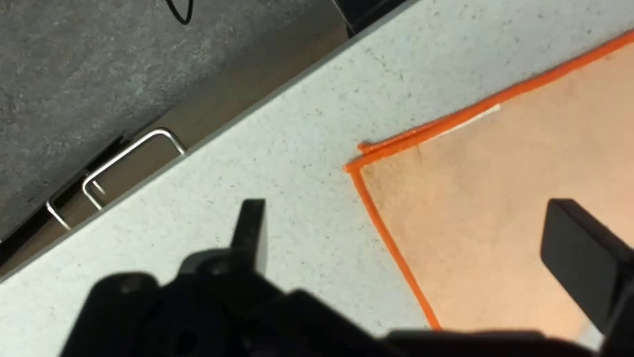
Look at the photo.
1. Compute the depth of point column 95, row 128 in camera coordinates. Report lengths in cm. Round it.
around 133 centimetres
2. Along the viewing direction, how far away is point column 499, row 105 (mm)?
around 312 millimetres
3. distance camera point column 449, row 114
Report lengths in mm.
around 321 millimetres
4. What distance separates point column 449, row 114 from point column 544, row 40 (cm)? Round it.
around 7 centimetres
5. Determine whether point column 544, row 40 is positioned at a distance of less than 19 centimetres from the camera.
no
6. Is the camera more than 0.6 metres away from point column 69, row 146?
yes
